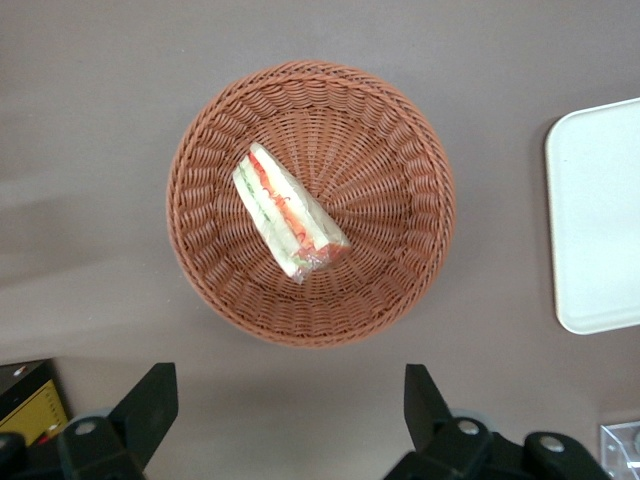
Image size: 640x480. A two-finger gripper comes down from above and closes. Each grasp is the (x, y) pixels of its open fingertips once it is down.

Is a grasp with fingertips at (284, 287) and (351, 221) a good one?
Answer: Yes

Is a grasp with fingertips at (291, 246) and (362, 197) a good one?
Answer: No

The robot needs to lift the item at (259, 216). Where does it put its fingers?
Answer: [[257, 252], [323, 201]]

